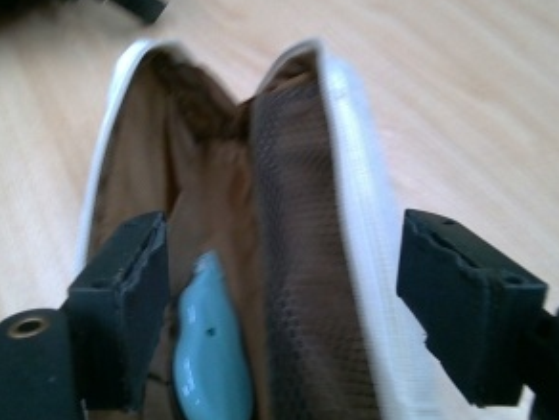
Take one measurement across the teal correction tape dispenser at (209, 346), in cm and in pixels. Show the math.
True size: about 3.2 cm
Opposite edges: (175, 355), (240, 340)
Apparent size = sqrt((240 - 175)^2 + (355 - 340)^2) = 67 px
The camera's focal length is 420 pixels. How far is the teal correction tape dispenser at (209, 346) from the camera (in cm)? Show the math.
Distance = focal length * true size / apparent size = 420 * 3.2 / 67 = 20.1 cm
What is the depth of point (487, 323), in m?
0.068
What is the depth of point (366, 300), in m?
0.125
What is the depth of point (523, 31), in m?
0.319
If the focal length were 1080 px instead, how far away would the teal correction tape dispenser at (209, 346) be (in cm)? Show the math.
Distance = focal length * true size / apparent size = 1080 * 3.2 / 67 = 51.6 cm
